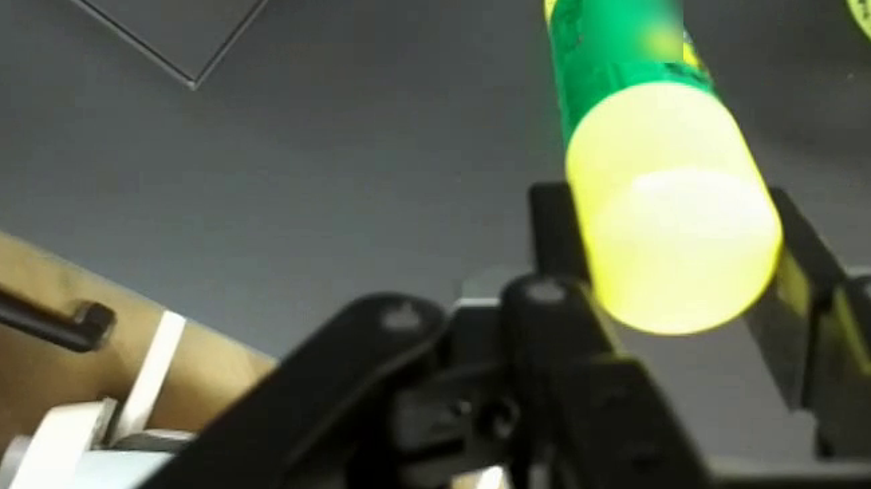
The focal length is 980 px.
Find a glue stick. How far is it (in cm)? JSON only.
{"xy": [630, 39], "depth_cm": 18.6}
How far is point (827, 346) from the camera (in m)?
0.132
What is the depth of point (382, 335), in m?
0.115
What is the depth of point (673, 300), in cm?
15.0
